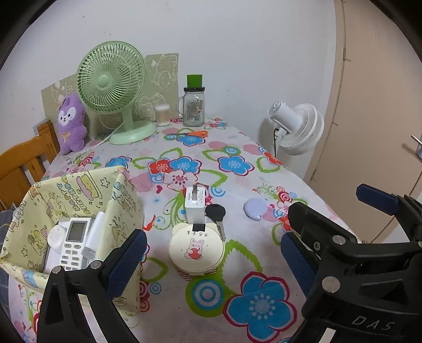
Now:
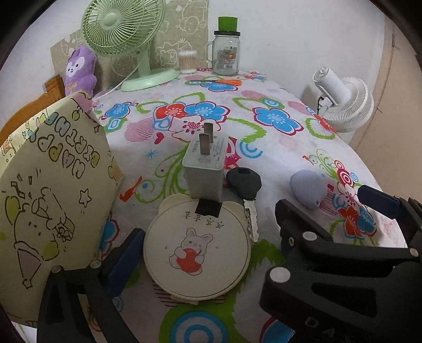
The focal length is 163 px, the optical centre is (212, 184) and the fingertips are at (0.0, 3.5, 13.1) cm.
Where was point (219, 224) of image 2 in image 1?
[206, 234]
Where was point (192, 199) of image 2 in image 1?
[189, 224]
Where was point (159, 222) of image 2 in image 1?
[174, 238]
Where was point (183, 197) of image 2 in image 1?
[184, 224]
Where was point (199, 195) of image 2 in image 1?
[193, 222]
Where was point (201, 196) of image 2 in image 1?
[194, 222]
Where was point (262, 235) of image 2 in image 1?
[229, 237]
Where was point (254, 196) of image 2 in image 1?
[222, 219]
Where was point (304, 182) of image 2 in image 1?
[252, 206]
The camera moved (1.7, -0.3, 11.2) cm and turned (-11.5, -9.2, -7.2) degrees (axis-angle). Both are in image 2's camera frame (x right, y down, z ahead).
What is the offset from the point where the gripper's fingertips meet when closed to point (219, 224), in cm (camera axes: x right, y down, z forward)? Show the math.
In image 1: (206, 234)
Lens distortion: small
Corrected for the turn = (206, 234) rotated by (11.5, 9.2, 7.2) degrees = (228, 201)
Shift in y = 201 - 224 = -23 px
Pixels from centre = 201 - 184 = 17 px
Depth = (focal length * move down - pixels from centre * move ahead) / shift = (163 * (-0.3) - 17 * 11.2) / (-23) = (-48.9 - 190.4) / (-23) = -239.3 / (-23) = 10.4 cm
Right of the camera = (x - centre x) * depth / focal length = (219 - 212) * 10.4 / 163 = 0.4 cm
Down from the camera = (y - centre y) * depth / focal length = (224 - 184) * 10.4 / 163 = 2.6 cm
Offset = (right, down, depth) - fingertips = (0.4, 2.6, 10.4) - (0.0, 3.5, 13.1) = (0.4, -0.9, -2.7) cm
Between the fingers? maybe
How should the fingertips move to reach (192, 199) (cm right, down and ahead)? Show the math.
In image 1: (189, 224)
Lens distortion: small
Corrected for the turn = (189, 224) rotated by (11.5, 9.2, 7.2) degrees = (213, 189)
Shift in x = 213 - 192 = 21 px
Pixels from centre = 213 - 212 = 1 px
Depth = (focal length * move right - pixels from centre * move ahead) / shift = (163 * 1.7 - 1 * 11.2) / 21 = (277.1 - 11.2) / 21 = 265.9 / 21 = 12.7 cm
Right of the camera = (x - centre x) * depth / focal length = (192 - 212) * 12.7 / 163 = -1.6 cm
Down from the camera = (y - centre y) * depth / focal length = (199 - 184) * 12.7 / 163 = 1.2 cm
Offset = (right, down, depth) - fingertips = (-1.6, 1.2, 12.7) - (0.0, 3.5, 13.1) = (-1.6, -2.3, -0.4) cm
Between the fingers? no
